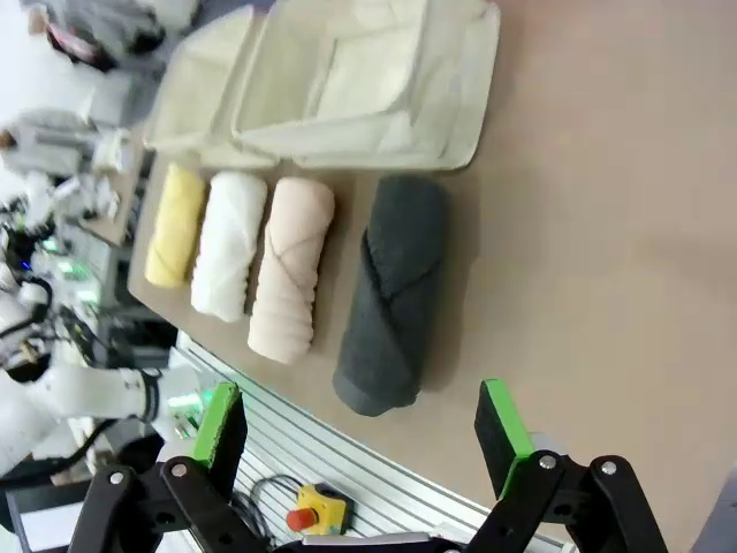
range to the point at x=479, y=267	15.3in
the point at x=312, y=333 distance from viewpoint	19.8in
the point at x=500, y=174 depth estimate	15.1in
